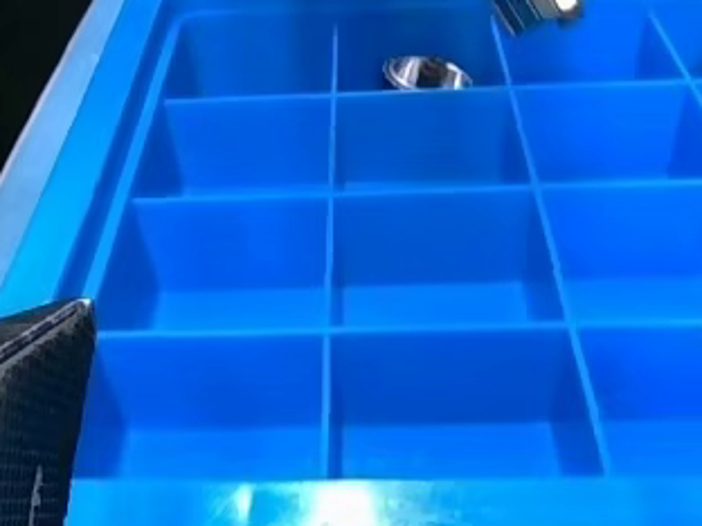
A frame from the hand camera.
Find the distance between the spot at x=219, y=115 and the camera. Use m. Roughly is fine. 0.28 metres
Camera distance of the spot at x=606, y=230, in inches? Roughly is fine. 10 inches
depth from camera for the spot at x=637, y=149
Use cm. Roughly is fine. 28 centimetres
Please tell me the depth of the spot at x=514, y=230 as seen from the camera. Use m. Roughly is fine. 0.24 metres
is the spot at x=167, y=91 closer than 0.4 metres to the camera Yep
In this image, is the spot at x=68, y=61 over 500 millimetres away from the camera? Nope
